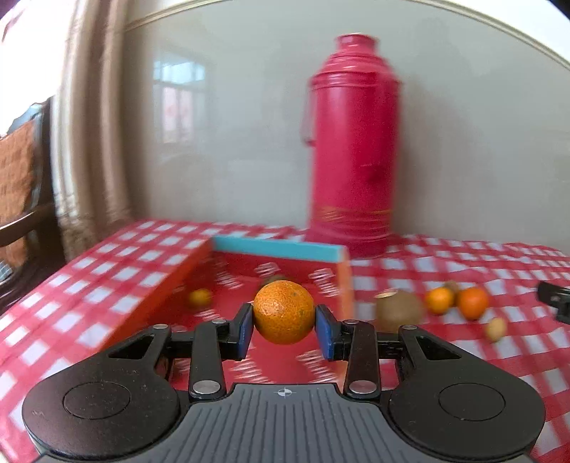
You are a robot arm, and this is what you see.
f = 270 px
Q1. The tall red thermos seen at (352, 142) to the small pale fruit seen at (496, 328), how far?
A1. 300 mm.

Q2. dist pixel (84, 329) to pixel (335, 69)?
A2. 465 mm.

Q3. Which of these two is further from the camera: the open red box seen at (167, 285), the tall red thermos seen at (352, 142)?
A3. The tall red thermos.

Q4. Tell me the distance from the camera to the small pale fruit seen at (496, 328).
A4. 208 mm.

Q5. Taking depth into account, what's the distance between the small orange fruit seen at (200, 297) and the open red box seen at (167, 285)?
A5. 48 mm.

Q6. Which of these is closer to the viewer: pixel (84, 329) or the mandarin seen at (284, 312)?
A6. The mandarin seen at (284, 312).

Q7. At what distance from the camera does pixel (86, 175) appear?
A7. 478 mm.

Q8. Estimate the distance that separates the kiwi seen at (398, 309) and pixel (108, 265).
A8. 410 mm.

